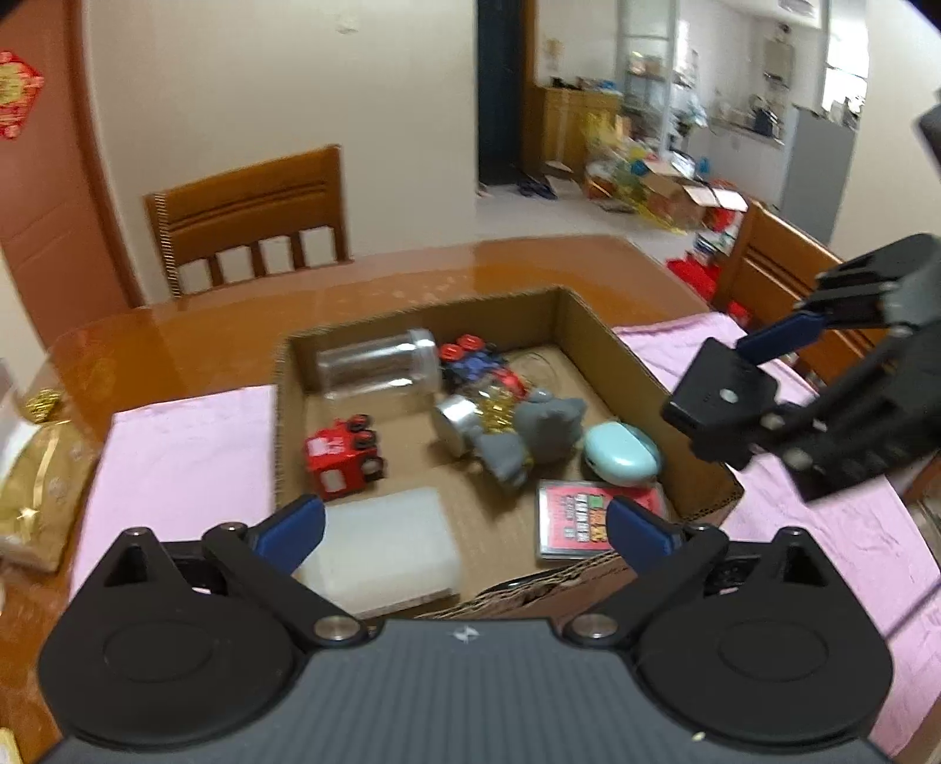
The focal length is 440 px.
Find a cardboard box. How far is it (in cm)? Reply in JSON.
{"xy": [491, 523], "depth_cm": 27.2}
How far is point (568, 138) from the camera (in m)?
3.178
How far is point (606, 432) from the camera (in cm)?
29.0
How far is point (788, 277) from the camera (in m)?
0.467
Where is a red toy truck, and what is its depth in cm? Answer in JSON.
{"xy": [344, 460], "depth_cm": 26.8}
